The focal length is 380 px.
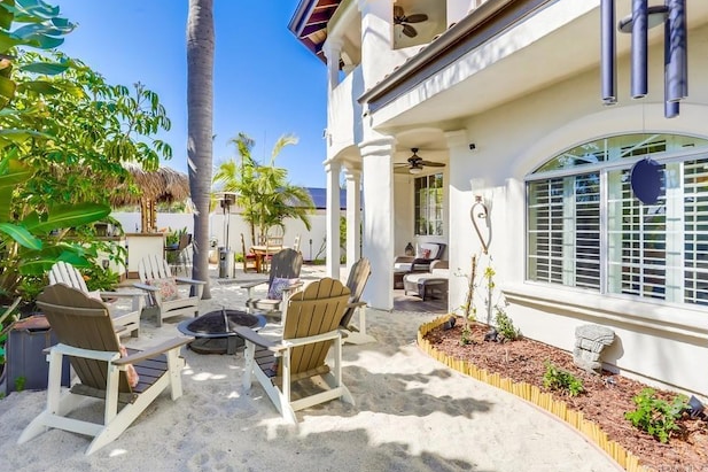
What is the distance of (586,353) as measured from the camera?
435cm

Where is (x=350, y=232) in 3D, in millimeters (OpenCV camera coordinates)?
(-98, -89, 9898)

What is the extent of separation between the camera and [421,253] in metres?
11.0

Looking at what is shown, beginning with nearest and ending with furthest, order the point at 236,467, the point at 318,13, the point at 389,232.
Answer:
the point at 236,467 → the point at 389,232 → the point at 318,13

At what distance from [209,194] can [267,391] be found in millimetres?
5775

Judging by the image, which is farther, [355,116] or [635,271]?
[355,116]

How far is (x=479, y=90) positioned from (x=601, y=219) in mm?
2330

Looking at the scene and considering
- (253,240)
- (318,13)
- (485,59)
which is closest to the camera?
(485,59)

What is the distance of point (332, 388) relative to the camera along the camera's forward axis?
3.88 m

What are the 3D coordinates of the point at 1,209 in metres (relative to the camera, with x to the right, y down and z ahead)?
(-3.74, -0.28, 3.96)

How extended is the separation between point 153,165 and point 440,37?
509 cm

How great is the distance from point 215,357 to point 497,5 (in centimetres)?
547

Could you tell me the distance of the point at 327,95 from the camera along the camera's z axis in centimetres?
1039

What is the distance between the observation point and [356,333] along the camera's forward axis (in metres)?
5.72

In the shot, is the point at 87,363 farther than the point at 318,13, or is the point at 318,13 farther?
the point at 318,13

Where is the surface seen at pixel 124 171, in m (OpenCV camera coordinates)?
(-3.78, -1.06, 6.18)

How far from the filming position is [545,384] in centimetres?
391

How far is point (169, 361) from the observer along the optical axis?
365 centimetres

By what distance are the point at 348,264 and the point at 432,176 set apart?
4.40m

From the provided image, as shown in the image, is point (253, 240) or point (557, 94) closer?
point (557, 94)

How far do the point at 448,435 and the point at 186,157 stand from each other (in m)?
7.65

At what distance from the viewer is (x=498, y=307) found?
6.02 meters

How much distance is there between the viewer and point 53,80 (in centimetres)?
511
